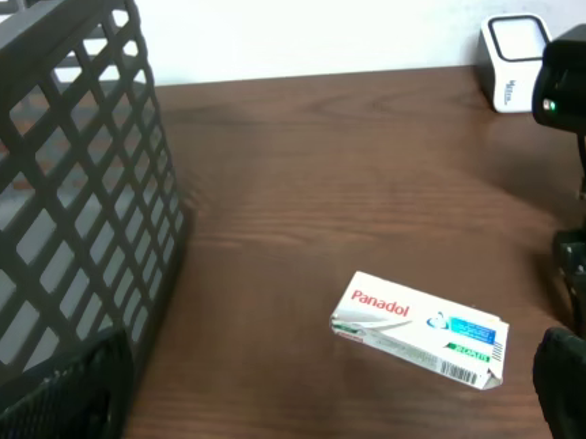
Prompt: Tell me if the Panadol box @ 445,336 is further right than the fingers.
Response: yes

Prompt: how far forward along the gripper's pointing direction is the Panadol box @ 445,336 relative to the finger tips
Response: Depth-wise, along the approach, the Panadol box @ 445,336 lies in front of the fingers by 17.7 centimeters.

